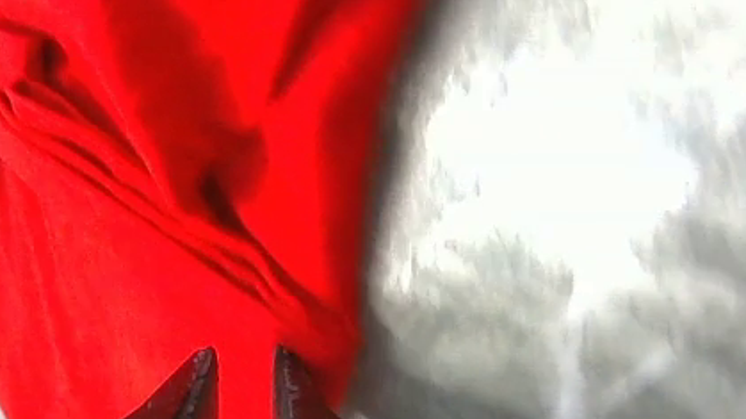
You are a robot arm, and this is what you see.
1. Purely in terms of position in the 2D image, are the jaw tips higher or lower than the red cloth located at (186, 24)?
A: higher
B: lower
B: lower
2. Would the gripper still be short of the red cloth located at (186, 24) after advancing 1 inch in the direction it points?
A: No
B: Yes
B: Yes
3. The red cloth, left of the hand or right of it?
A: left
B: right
A: left
